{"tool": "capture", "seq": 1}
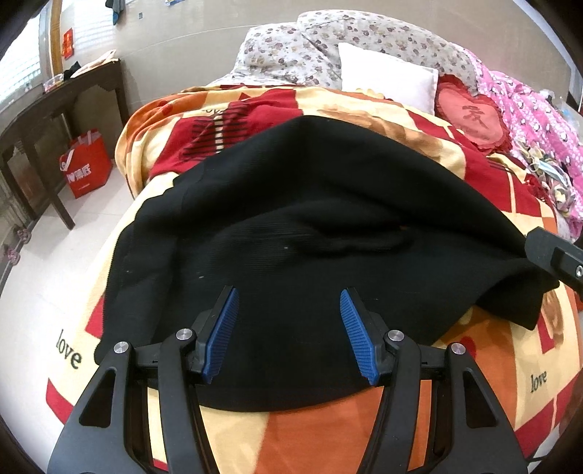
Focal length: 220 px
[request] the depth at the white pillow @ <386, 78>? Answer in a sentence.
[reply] The white pillow @ <386, 78> sits about 23 inches away.
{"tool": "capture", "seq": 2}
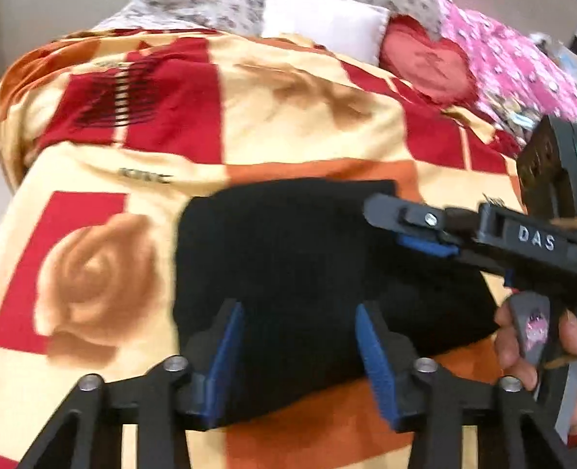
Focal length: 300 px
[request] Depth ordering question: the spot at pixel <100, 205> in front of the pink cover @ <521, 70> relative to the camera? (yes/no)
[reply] Yes.
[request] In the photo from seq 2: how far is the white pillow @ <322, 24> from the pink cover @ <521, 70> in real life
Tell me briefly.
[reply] Close to 36 inches.
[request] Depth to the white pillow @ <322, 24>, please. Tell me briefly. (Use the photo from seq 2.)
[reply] 28 inches from the camera.
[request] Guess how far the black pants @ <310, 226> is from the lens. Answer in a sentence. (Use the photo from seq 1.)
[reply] Its depth is about 8 inches.
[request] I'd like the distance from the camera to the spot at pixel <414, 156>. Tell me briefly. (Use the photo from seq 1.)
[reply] Somewhere near 7 inches.
